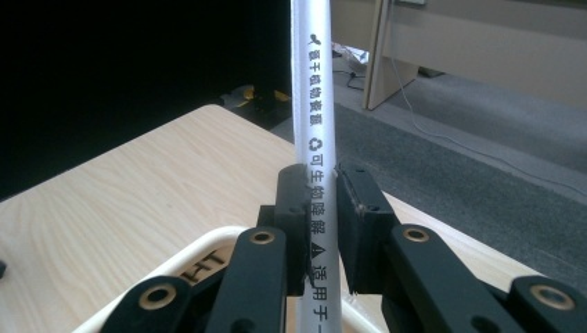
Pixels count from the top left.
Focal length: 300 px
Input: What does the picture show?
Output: A black gripper holds a slim white wrapper printed with Chinese characters upright in front of a light wooden table.
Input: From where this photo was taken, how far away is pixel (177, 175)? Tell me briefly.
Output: Approximately 44.3 centimetres.
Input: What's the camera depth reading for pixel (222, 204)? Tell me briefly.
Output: Looks like 39.8 centimetres.
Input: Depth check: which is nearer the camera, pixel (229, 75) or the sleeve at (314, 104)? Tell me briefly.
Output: I'd say the sleeve at (314, 104).
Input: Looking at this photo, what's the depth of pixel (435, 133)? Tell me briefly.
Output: Looks like 153.3 centimetres.
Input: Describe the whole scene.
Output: Two black gripper fingers hold a long white printed wrapper upright over a light wood-grain table, with a pale-rimmed item bearing dark letters beneath them. Behind the table is a grey carpeted floor with a cable running across it and a pale desk at the upper right. The upper left of the view is very dark.
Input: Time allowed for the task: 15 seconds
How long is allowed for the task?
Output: 15 seconds
